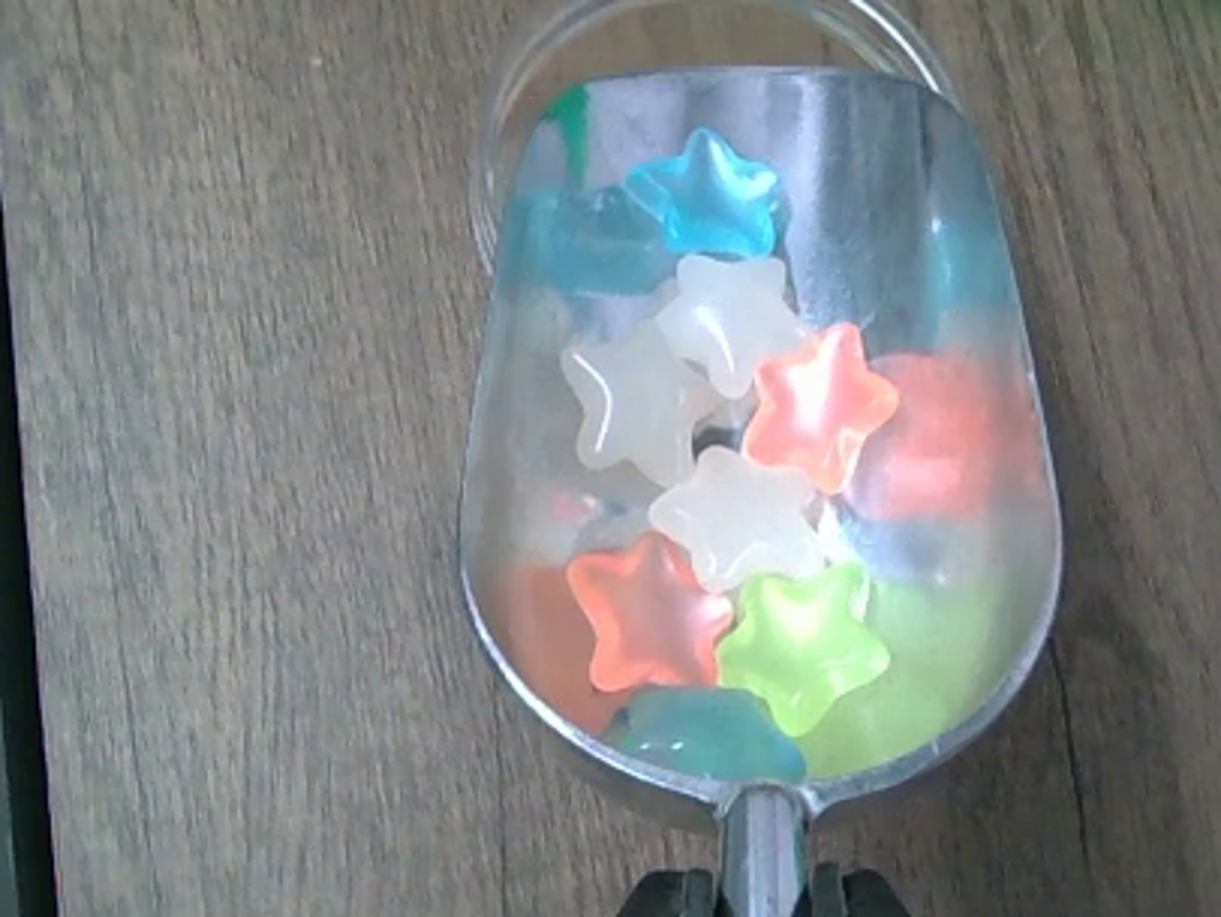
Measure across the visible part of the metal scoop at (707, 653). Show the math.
Actual span ≈ 4.9 cm
Endpoints: (491, 653), (1036, 653)
Span in pixels = 1036 - 491 = 545 px
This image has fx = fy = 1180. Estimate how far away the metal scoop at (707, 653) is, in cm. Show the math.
Depth = focal length * actual span / span in pixels = 1180 * 4.9 / 545 = 10.6 cm
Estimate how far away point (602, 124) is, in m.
0.13
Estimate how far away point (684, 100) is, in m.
0.13
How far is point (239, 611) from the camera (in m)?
0.23
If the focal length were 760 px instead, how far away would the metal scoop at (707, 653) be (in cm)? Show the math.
Depth = focal length * actual span / span in pixels = 760 * 4.9 / 545 = 6.8 cm
